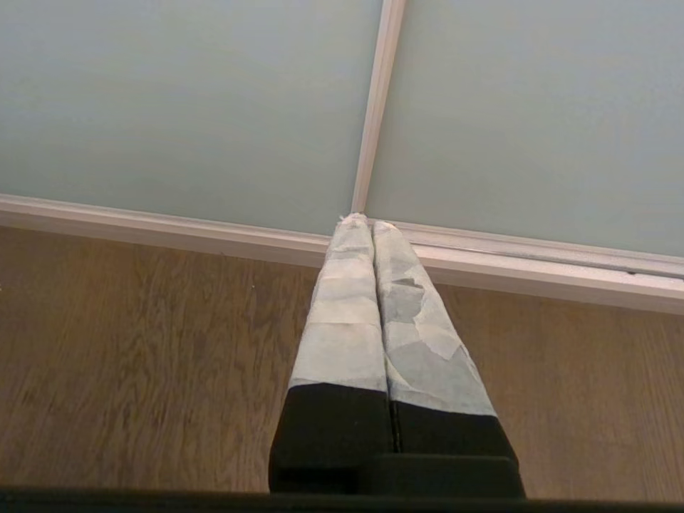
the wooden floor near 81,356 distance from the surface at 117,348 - 5.1 centimetres.
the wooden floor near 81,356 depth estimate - 65.9 centimetres.
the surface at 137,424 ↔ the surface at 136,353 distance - 10.2 centimetres.
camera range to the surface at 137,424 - 61.9 centimetres.
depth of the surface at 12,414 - 61.7 centimetres.
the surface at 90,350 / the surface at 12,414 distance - 12.6 centimetres.
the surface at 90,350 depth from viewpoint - 66.4 centimetres.
